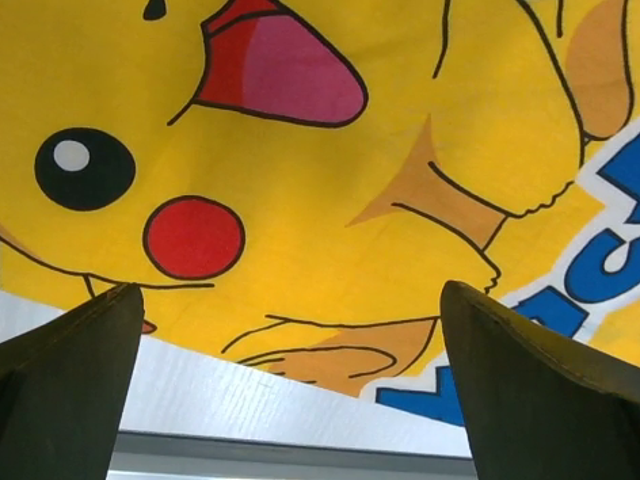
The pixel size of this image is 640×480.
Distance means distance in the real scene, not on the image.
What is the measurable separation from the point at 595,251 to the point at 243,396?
16.5 centimetres

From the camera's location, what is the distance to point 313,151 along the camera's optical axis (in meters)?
0.17

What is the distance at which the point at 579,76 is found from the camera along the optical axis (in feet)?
0.59

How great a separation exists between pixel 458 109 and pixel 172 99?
0.304ft

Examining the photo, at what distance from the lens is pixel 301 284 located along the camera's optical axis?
207mm

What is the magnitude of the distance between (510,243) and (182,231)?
0.13m

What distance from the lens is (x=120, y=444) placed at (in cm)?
24.8

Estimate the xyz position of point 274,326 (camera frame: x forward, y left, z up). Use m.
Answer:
(0.218, 0.019, -0.035)

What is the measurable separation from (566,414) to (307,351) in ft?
0.50

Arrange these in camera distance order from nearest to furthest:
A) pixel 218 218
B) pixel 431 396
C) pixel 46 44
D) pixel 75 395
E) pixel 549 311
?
pixel 75 395
pixel 46 44
pixel 218 218
pixel 549 311
pixel 431 396

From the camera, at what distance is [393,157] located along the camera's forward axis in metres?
0.18

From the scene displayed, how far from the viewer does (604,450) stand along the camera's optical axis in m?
0.07

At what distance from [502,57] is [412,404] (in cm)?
17.0

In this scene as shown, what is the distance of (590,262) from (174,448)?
0.21 metres

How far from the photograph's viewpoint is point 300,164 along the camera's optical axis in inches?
6.97

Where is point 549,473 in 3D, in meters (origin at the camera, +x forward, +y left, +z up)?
(0.090, -0.038, -0.039)

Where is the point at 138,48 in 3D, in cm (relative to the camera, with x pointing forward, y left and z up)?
(14.5, 5.1, 5.4)

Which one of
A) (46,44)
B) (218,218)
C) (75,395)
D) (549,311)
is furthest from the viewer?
(549,311)

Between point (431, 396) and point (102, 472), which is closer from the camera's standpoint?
point (102, 472)

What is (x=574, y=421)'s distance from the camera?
8.2 centimetres

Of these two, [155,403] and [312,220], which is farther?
[155,403]

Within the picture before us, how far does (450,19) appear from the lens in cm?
16.0

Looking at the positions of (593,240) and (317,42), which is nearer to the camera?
(317,42)
